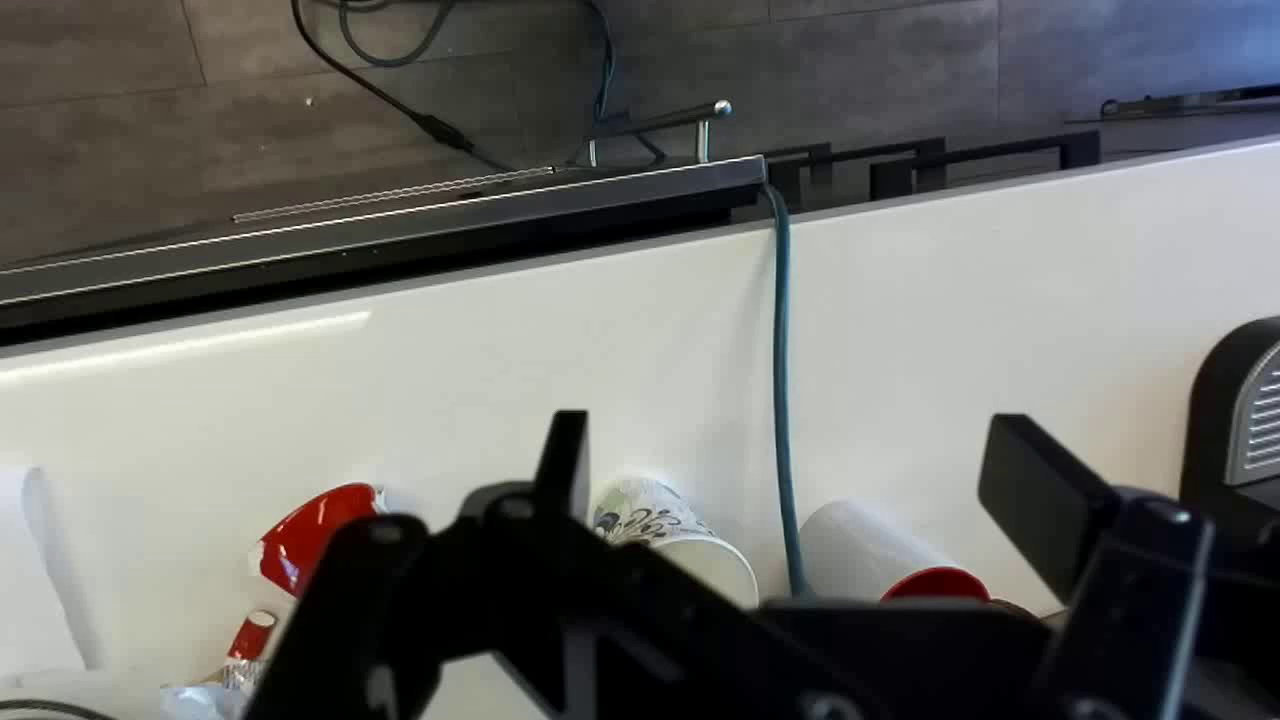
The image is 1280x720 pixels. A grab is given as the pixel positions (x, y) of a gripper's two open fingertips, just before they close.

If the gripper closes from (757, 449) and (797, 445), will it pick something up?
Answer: Yes

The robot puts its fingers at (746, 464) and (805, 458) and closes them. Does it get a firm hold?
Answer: Yes

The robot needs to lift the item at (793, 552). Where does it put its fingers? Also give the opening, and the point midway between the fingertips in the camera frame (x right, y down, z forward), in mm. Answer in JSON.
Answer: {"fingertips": [[751, 401], [796, 399]], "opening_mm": 31, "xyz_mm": [84, 24, 478]}

